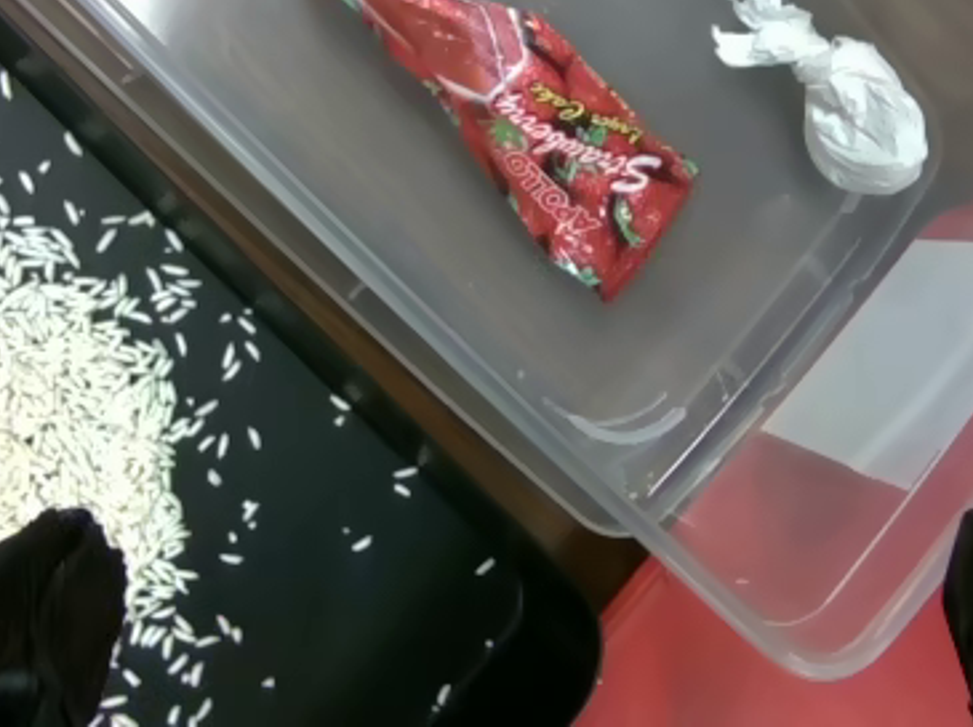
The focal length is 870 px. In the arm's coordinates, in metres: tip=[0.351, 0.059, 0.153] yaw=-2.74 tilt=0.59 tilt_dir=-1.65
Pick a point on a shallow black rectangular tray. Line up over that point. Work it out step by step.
Shallow black rectangular tray: pixel (393, 624)
Going straight down, the gripper lands at: (364, 401)
Gap right in the picture ≈ 0.010 m
Gap up in the picture ≈ -0.065 m
Picture right, in the arm's axes = (cos(yaw), sin(yaw)) = (cos(-2.74), sin(-2.74)) = (-0.920, -0.391)
Picture up, in the arm's axes = (-sin(yaw), cos(yaw)) = (0.391, -0.920)
Move = gap right × picture right + gap up × picture up = 0.010 × (-0.920, -0.391) + (-0.065) × (0.391, -0.920) = (-0.035, 0.056) m
Goal = tip + move = (0.351, 0.059) + (-0.035, 0.056) = (0.316, 0.115) m
Length of the move = √((-0.035)² + 0.056²) = 0.066 m
Lined up before the move (within 0.02 m)? 0.066 ≥ 0.02, so no
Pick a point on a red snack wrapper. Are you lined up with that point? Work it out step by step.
Red snack wrapper: pixel (590, 171)
Going straight down, the gripper lands at: (364, 401)
Gap right in the picture ≈ 0.064 m
Gap up in the picture ≈ 0.067 m
Picture right, in the arm's axes = (cos(yaw), sin(yaw)) = (cos(-2.74), sin(-2.74)) = (-0.920, -0.391)
Picture up, in the arm's axes = (-sin(yaw), cos(yaw)) = (0.391, -0.920)
Move = gap right × picture right + gap up × picture up = 0.064 × (-0.920, -0.391) + 0.067 × (0.391, -0.920) = (-0.033, -0.087) m
Goal = tip + move = (0.351, 0.059) + (-0.033, -0.087) = (0.318, -0.028) m
Length of the move = √((-0.033)² + (-0.087)²) = 0.093 m
Lined up (within 0.02 m)? 0.093 ≥ 0.02, so no
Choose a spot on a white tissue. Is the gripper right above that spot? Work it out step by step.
White tissue: pixel (867, 145)
Going straight down, the gripper lands at: (364, 401)
Gap right in the picture ≈ 0.149 m
Gap up in the picture ≈ 0.078 m
Picture right, in the arm's axes = (cos(yaw), sin(yaw)) = (cos(-2.74), sin(-2.74)) = (-0.920, -0.391)
Picture up, in the arm's axes = (-sin(yaw), cos(yaw)) = (0.391, -0.920)
Move = gap right × picture right + gap up × picture up = 0.149 × (-0.920, -0.391) + 0.078 × (0.391, -0.920) = (-0.107, -0.130) m
Goal = tip + move = (0.351, 0.059) + (-0.107, -0.130) = (0.244, -0.071) m
Length of the move = √((-0.107)² + (-0.130)²) = 0.168 m
Lined up (within 0.02 m)? 0.168 ≥ 0.02, so no
